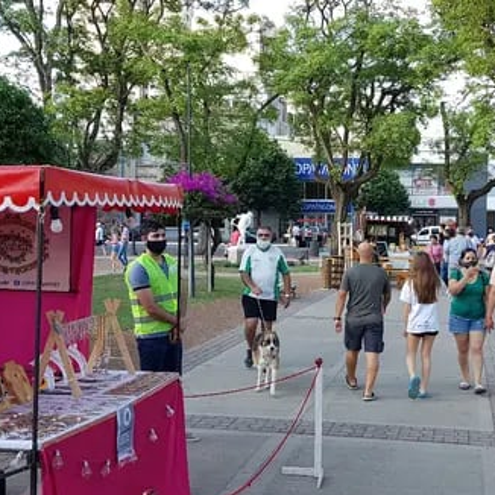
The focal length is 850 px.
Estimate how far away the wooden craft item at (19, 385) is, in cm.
513.7
